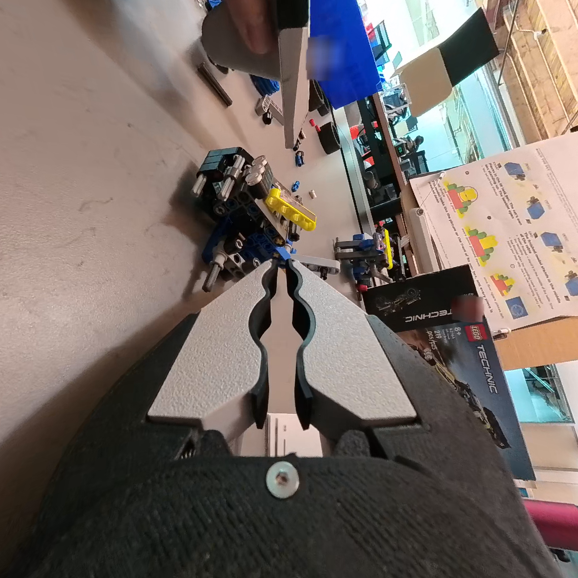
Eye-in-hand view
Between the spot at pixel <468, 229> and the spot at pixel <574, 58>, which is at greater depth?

the spot at pixel <574, 58>

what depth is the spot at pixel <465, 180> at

around 47.9 centimeters

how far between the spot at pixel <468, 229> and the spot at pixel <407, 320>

around 21.2 centimeters

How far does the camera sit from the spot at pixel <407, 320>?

around 38.2 centimeters

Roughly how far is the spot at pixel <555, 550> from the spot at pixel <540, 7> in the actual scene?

around 690.0 centimeters

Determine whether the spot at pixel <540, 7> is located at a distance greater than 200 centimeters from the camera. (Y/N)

Y

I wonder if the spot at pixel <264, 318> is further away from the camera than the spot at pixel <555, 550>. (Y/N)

N

